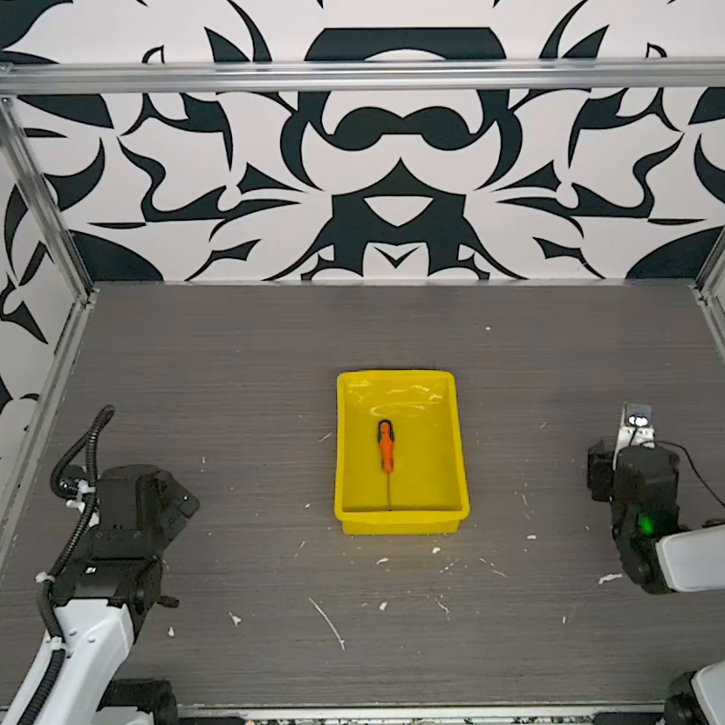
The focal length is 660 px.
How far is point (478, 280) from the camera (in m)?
1.276
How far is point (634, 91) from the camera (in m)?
0.990
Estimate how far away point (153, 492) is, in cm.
68.1
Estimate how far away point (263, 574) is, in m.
0.895
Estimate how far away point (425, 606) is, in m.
0.864
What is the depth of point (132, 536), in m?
0.651
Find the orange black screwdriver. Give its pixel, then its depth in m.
(386, 431), 1.001 m
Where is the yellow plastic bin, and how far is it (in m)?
(427, 496), 0.967 m
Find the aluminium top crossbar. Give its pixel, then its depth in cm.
(324, 77), 96.9 cm
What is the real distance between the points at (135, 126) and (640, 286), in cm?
94.5
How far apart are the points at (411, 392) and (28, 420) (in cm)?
64.2
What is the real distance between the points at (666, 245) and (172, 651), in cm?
105.6
